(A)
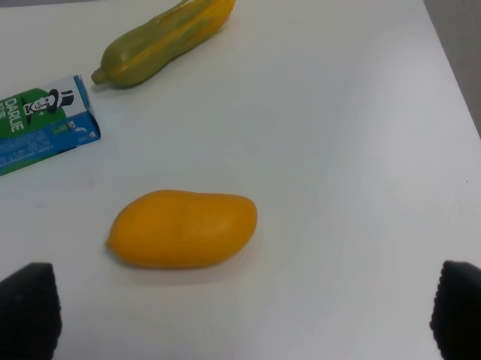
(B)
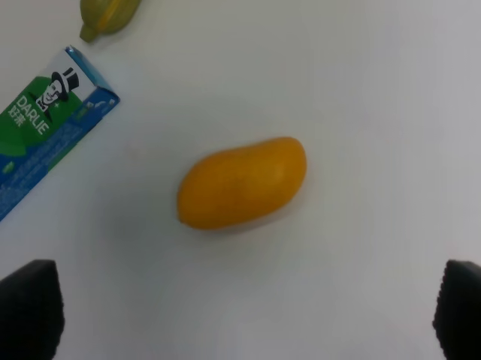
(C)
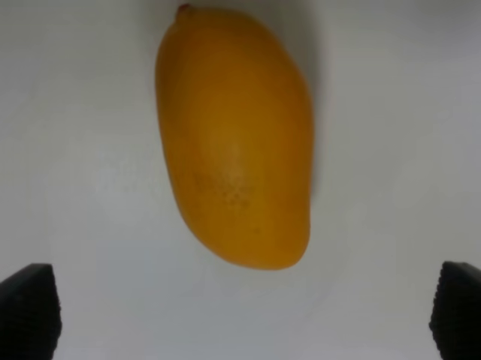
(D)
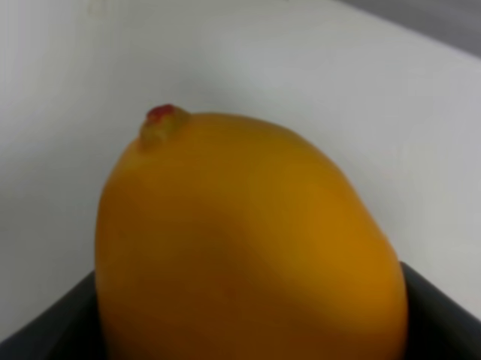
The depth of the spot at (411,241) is 6.5 inches.
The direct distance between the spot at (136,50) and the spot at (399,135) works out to 4.2 inches.
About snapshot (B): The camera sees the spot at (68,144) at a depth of 18.1 inches.
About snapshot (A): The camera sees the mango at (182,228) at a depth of 13.8 inches.
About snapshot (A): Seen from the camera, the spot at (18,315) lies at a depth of 3.9 inches.
